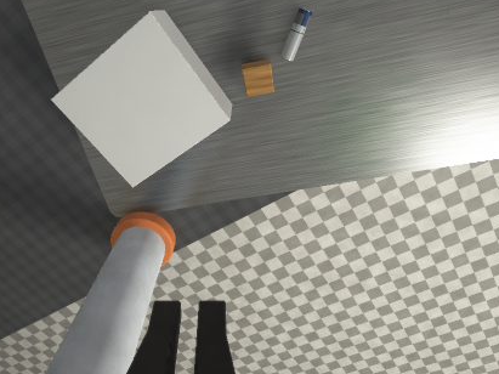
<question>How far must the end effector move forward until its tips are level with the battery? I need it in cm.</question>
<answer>Approx. 30 cm</answer>
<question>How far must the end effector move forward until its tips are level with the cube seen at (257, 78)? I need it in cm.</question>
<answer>Approx. 29 cm</answer>
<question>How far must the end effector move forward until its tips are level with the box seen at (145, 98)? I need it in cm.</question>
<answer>Approx. 26 cm</answer>
